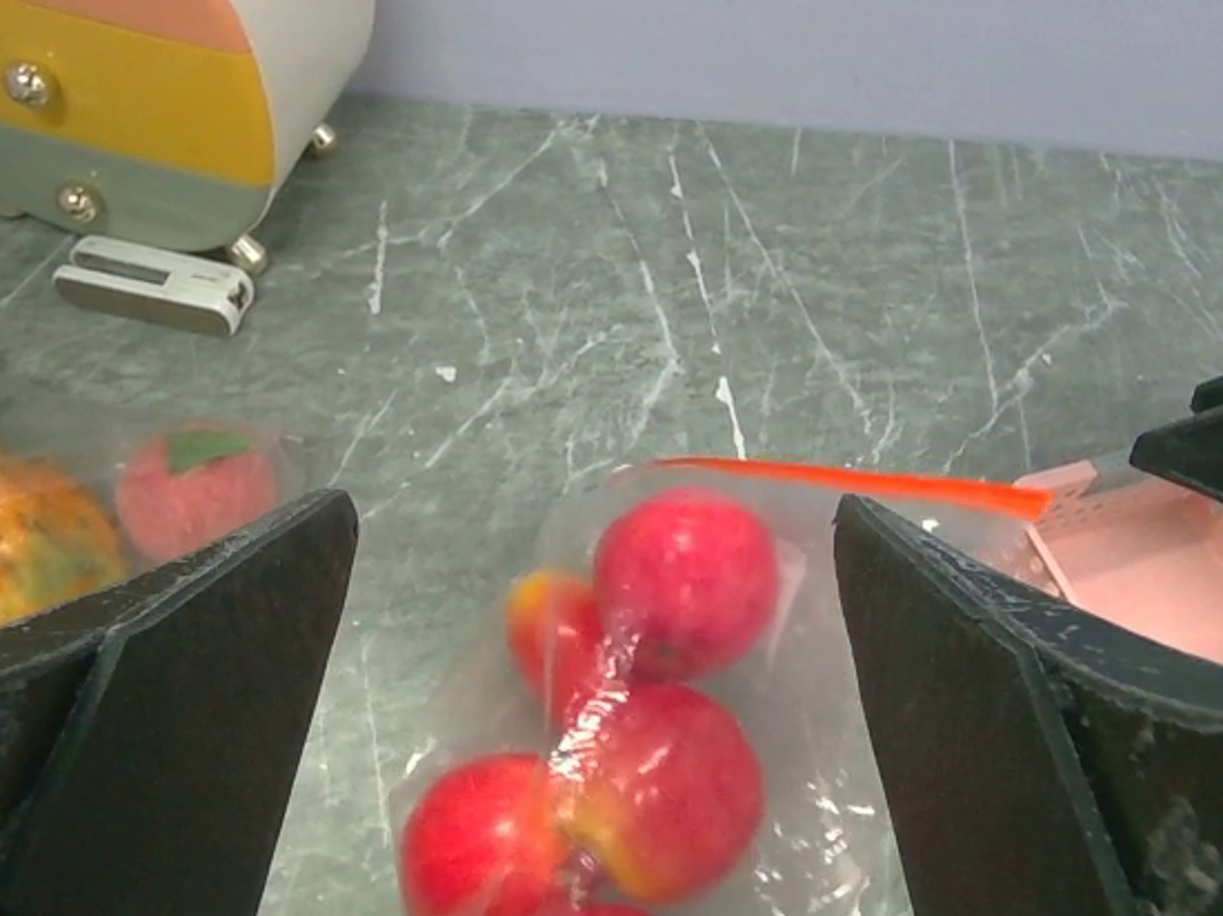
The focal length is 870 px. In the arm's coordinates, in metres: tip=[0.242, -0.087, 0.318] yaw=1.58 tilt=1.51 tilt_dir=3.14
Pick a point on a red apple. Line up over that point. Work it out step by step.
Red apple: at (483, 850)
Going straight down, the gripper lands at: (517, 793)
Error right in the picture: about -0.009 m
Error up in the picture: about -0.019 m
Picture right, in the arm's axes = (cos(yaw), sin(yaw)) = (cos(1.58), sin(1.58)) = (-0.009, 1.000)
Picture up, in the arm's axes = (-sin(yaw), cos(yaw)) = (-1.000, -0.009)
Move = error right * picture right + error up * picture up = -0.009 * (-0.009, 1.000) + (-0.019) * (-1.000, -0.009) = (0.019, -0.009) m
Goal = tip + move = (0.242, -0.087) + (0.019, -0.009) = (0.261, -0.096) m
Distance to move = sqrt(0.019^2 + (-0.009)^2) = 0.021 m
Lined up before the move (within 0.02 m)? 0.021 >= 0.02, so no
